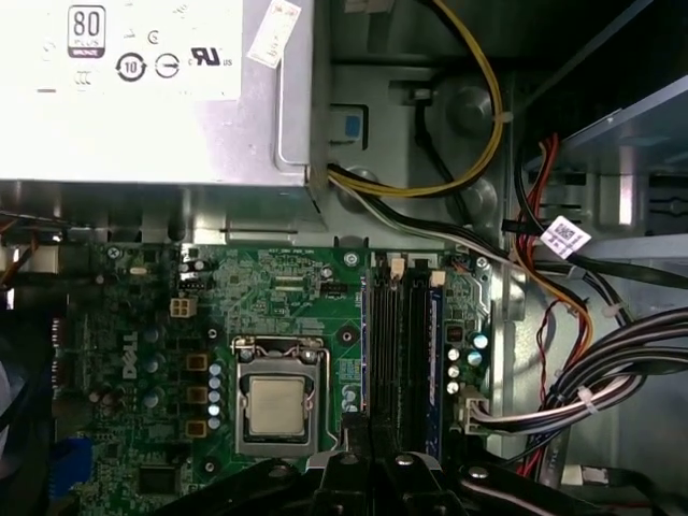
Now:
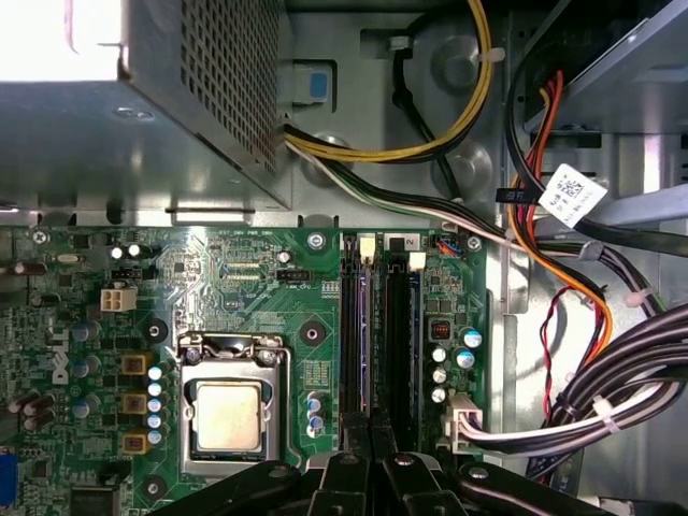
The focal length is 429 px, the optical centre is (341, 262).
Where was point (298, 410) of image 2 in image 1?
[334, 400]
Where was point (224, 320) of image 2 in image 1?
[272, 325]
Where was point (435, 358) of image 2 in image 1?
[450, 357]
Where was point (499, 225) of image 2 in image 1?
[502, 247]
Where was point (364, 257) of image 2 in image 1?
[395, 274]
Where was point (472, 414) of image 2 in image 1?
[481, 402]
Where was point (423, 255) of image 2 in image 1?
[443, 273]
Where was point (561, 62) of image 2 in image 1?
[556, 123]
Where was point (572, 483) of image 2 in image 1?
[561, 453]
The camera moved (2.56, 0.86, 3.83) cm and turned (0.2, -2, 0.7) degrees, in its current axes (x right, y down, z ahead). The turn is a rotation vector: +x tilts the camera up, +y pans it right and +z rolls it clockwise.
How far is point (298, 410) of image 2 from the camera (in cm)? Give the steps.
In image 1: (334, 400)
Lens distortion: small
With the camera's turn undone = (334, 400) rotated by (-0.2, 2, -0.7) degrees = (351, 402)
Disparity in x = 351 - 298 = 53 px
Pixels from centre = 351 - 341 = 10 px
Depth = (focal length * move right - pixels from centre * move ahead) / disparity = (429 * 2.56 - 10 * 3.83) / 53 = (1098.24 - 38.3) / 53 = 1059.94 / 53 = 20.0 cm
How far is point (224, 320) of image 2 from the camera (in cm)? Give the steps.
In image 1: (272, 325)
Lens distortion: small
With the camera's turn undone = (272, 325) rotated by (-0.2, 2, -0.7) degrees = (288, 327)
Disparity in x = 288 - 224 = 64 px
Pixels from centre = 288 - 341 = -53 px
Depth = (focal length * move right - pixels from centre * move ahead) / disparity = (429 * 2.56 - (-53) * 3.83) / 64 = (1098.24 - (-202.99)) / 64 = 1301.23 / 64 = 20.3 cm
